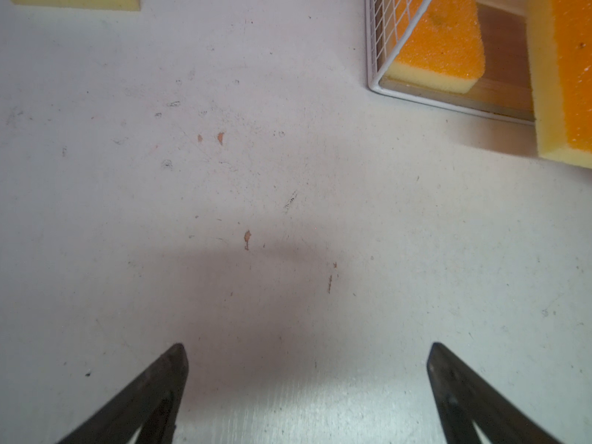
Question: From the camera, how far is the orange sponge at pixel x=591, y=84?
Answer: Its depth is about 140mm.

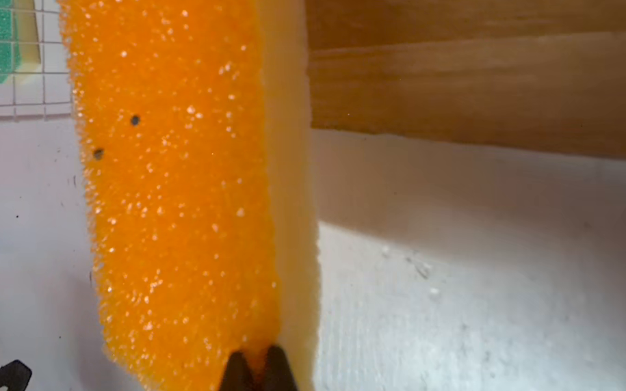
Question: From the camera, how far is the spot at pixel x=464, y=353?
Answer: Its depth is about 136mm.

